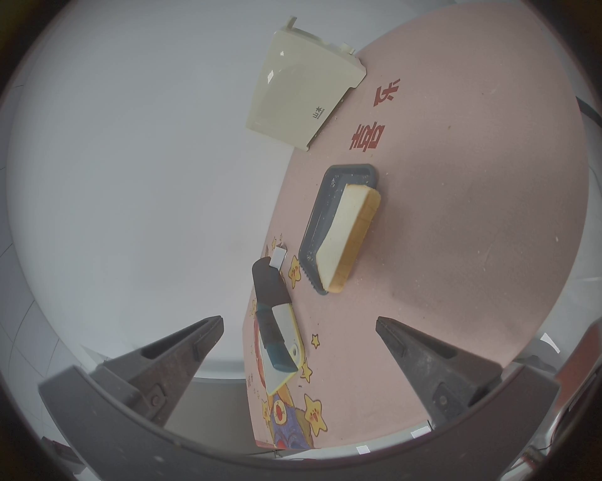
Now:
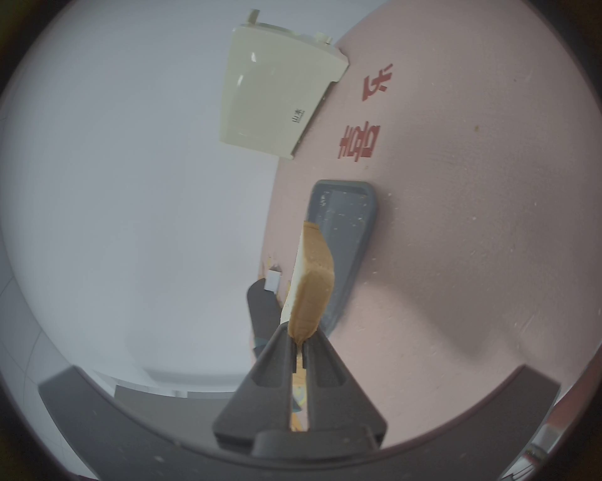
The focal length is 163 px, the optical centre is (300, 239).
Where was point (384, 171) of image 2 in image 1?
[384, 158]
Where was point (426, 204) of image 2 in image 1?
[412, 179]
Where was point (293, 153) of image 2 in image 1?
[308, 145]
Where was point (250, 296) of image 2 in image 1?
[255, 270]
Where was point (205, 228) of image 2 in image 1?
[215, 207]
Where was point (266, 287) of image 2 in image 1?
[271, 263]
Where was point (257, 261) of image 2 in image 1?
[262, 243]
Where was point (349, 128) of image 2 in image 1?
[361, 126]
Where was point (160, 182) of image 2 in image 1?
[179, 158]
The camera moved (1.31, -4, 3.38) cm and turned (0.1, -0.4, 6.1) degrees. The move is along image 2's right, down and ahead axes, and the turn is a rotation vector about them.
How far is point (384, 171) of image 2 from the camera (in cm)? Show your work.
In image 1: (384, 158)
Lens distortion: too large to triangulate
Estimated depth ≈ 11.4 cm
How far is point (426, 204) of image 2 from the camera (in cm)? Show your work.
In image 1: (412, 179)
Lens distortion: too large to triangulate
Estimated depth ≈ 8.2 cm
